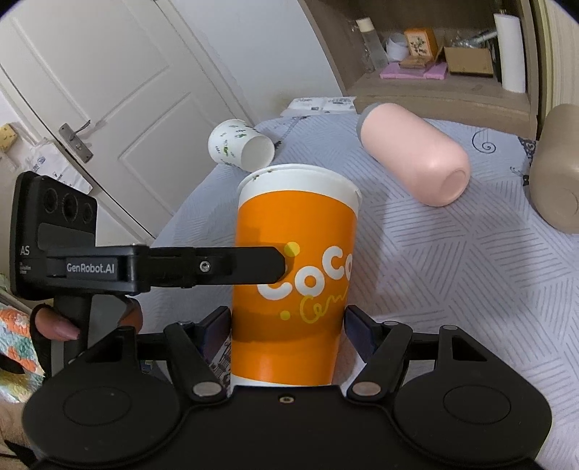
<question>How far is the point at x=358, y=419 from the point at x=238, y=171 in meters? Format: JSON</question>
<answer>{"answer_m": 0.37}</answer>
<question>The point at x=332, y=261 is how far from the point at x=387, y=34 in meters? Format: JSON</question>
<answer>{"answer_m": 0.79}</answer>
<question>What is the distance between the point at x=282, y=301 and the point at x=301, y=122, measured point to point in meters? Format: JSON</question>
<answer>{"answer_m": 0.35}</answer>
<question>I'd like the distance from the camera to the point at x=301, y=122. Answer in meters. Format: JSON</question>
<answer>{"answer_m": 0.38}</answer>
